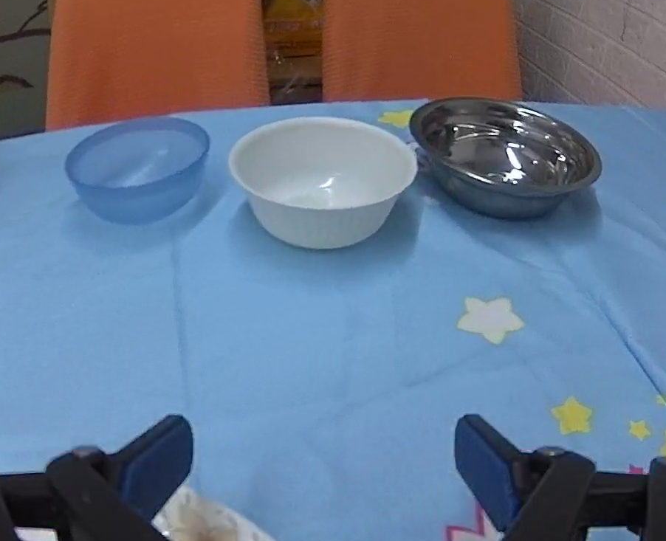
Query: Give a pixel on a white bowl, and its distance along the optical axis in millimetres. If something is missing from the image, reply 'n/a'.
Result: (x=324, y=181), 375mm
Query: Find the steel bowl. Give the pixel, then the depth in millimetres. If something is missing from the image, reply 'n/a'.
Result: (x=505, y=156), 402mm
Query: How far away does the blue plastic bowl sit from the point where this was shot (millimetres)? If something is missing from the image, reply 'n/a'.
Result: 382mm.
